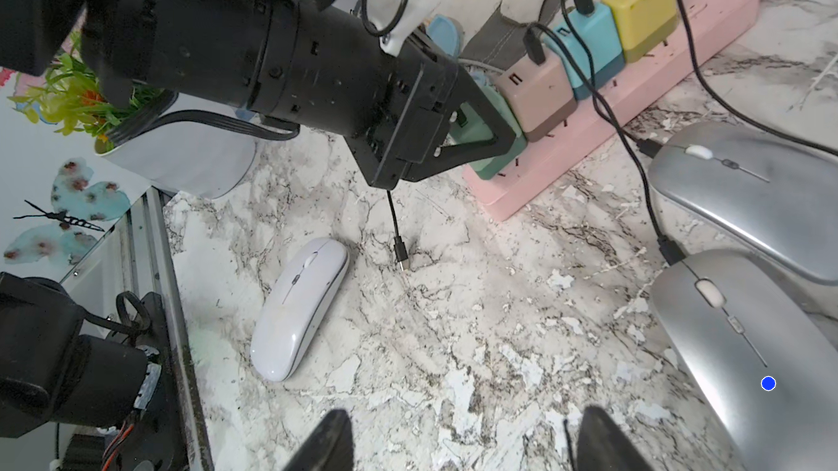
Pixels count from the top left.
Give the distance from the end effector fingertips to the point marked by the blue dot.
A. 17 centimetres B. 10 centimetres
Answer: A
